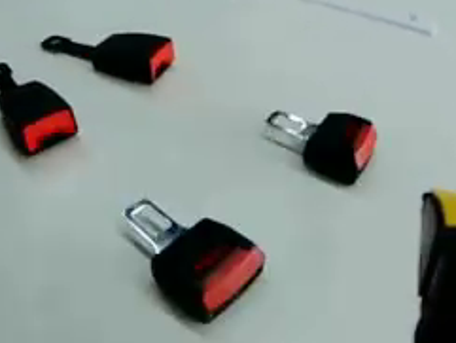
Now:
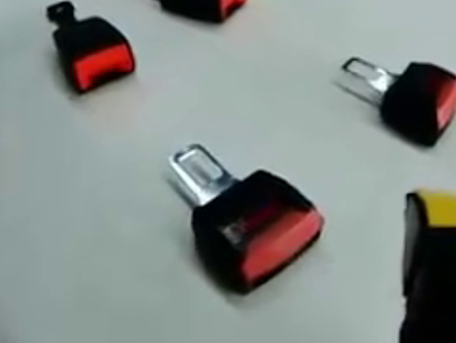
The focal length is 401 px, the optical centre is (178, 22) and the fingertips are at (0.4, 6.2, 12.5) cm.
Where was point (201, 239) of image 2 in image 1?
[161, 282]
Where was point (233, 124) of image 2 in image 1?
[172, 177]
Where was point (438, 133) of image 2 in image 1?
[357, 173]
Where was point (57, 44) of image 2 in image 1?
[1, 108]
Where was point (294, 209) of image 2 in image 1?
[239, 248]
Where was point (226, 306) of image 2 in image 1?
[189, 335]
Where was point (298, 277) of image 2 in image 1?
[246, 309]
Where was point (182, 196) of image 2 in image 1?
[138, 246]
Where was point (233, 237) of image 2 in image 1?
[191, 275]
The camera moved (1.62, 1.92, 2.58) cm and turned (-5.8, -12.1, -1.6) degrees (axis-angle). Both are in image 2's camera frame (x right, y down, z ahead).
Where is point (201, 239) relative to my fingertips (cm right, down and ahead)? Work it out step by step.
In image 1: (161, 282)
Lens distortion: too large to triangulate
Depth ≈ 16.4 cm
Right of the camera ≈ 1.1 cm
Down from the camera ≈ 9.9 cm
From the fingertips = (right, down, depth) − fingertips = (1.1, 9.9, 16.4) − (0.4, 6.2, 12.5) = (0.7, 3.7, 3.9) cm
Would closing now pinch that exact spot? no
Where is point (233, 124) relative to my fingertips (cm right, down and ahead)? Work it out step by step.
In image 1: (172, 177)
Lens distortion: too large to triangulate
Depth ≈ 24.7 cm
Right of the camera ≈ 3.5 cm
Down from the camera ≈ 6.5 cm
From the fingertips = (right, down, depth) − fingertips = (3.5, 6.5, 24.7) − (0.4, 6.2, 12.5) = (3.1, 0.3, 12.2) cm
Would closing now pinch that exact spot? no
